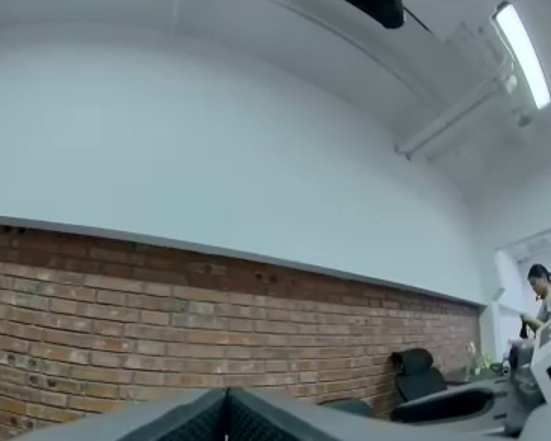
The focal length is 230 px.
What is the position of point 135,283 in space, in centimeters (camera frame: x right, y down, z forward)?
(-53.3, 22.3, 73.7)

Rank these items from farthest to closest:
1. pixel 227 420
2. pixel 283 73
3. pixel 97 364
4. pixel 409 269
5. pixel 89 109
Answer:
pixel 283 73
pixel 409 269
pixel 89 109
pixel 97 364
pixel 227 420

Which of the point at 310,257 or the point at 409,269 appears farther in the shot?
the point at 409,269

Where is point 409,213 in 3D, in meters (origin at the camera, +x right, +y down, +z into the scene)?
(1.059, -0.089, 1.782)

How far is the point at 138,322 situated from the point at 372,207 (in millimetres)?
1470

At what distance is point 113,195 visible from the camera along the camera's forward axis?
723mm

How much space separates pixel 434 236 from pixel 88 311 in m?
2.439

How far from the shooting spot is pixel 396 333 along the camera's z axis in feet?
4.436

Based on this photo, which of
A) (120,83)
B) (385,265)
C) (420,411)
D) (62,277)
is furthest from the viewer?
(385,265)

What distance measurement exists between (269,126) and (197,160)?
0.558 meters

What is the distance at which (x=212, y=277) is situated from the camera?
35.69 inches

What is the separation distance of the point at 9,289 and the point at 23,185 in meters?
0.412

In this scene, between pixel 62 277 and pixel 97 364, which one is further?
pixel 62 277

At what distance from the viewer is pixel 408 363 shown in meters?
1.107

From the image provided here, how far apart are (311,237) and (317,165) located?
0.505m

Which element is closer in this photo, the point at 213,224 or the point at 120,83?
the point at 213,224

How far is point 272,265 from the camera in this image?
108.4 cm

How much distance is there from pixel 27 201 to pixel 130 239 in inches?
16.81

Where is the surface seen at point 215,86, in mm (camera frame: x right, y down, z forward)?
(-324, -820, 1311)

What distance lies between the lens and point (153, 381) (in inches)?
23.52

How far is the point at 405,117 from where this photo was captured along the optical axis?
2295 millimetres

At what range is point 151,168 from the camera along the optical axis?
2.799 ft

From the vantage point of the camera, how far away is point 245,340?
0.848 m
